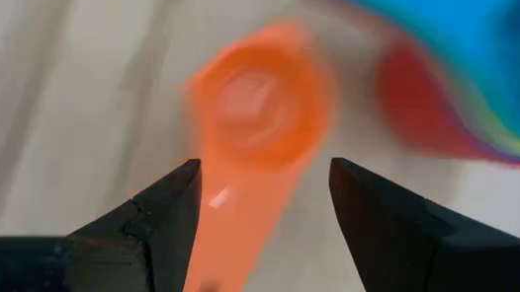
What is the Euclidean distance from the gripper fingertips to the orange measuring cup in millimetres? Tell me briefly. Roughly 59 mm.
